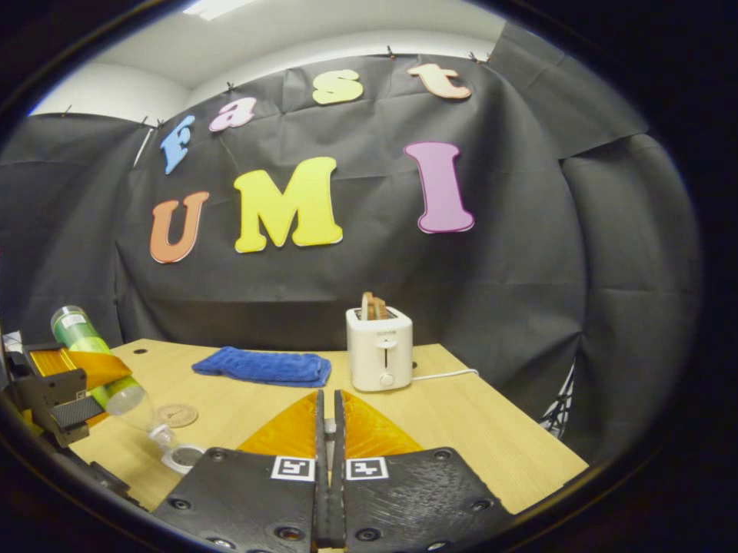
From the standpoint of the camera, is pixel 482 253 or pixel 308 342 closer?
pixel 482 253

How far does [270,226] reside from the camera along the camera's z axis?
0.66 m

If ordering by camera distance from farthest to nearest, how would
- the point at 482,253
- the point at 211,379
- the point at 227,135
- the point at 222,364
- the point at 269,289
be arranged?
1. the point at 227,135
2. the point at 269,289
3. the point at 482,253
4. the point at 222,364
5. the point at 211,379

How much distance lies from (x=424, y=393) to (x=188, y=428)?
42.2cm

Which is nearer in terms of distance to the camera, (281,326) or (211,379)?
(211,379)

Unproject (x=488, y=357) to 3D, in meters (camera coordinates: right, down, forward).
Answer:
(0.337, 0.245, 0.593)

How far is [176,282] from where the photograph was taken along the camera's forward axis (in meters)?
0.66

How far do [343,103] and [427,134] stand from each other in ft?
1.12

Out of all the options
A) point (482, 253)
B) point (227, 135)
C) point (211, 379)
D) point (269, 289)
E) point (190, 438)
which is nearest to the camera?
point (190, 438)

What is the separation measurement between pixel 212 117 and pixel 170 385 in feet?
3.95

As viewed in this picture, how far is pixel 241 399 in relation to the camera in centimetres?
37.8

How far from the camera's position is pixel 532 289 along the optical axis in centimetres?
54.5

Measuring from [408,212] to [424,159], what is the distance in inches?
7.24

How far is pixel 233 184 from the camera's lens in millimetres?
684

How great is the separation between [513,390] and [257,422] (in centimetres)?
64.6

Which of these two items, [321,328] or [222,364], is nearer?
[222,364]

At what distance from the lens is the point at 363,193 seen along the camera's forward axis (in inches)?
25.18

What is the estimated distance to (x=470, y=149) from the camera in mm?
574

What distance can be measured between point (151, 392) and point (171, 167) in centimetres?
101.6

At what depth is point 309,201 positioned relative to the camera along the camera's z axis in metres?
0.66

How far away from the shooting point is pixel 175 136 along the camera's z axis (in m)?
0.74

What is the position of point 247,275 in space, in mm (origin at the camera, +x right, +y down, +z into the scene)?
(-348, -5, 656)

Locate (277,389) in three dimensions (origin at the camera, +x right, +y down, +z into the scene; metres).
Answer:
(-0.180, 0.267, 0.436)
